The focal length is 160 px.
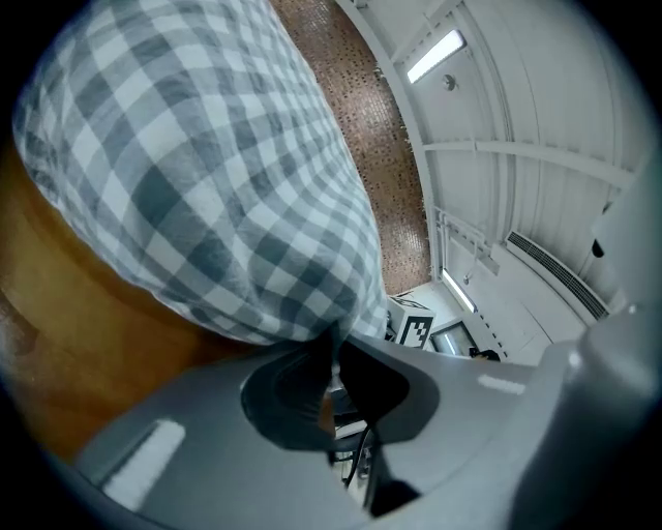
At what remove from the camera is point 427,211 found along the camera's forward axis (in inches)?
118.88

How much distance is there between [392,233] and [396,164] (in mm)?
1427

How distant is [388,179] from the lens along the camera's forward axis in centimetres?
265.7

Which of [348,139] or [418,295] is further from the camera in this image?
[418,295]

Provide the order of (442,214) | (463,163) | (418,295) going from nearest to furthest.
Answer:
(463,163) < (442,214) < (418,295)

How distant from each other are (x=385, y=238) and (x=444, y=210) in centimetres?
143.0

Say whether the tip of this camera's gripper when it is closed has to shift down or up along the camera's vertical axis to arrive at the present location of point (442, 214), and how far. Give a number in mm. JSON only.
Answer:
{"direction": "up", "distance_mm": 994}

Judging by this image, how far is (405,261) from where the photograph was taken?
3.788m

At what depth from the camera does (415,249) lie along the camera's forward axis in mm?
3600

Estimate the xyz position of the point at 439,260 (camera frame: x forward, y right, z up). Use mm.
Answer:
(3693, 2753, -40)

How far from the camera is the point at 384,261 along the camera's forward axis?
3.716m

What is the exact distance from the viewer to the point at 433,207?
292.2 cm

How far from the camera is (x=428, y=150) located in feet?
7.586

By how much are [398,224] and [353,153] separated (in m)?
1.696

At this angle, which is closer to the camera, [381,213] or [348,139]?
[348,139]

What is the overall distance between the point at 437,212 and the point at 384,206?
1.242m

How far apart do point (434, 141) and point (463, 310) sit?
4.008m

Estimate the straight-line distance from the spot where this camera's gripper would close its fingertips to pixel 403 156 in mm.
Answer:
3250

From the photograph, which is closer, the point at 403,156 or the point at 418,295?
the point at 403,156

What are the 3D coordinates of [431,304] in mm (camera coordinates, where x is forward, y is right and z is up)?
(3875, 2710, -1283)

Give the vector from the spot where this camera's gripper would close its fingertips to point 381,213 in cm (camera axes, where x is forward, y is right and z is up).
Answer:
(292.5, 93.5, 96.4)

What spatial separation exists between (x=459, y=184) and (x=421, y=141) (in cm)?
104.1

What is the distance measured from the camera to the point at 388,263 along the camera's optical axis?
12.387 feet

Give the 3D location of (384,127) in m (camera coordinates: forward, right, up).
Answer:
(2.135, 0.843, 2.217)

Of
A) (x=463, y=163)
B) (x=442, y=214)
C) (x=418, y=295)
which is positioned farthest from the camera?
(x=418, y=295)

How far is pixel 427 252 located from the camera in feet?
12.021
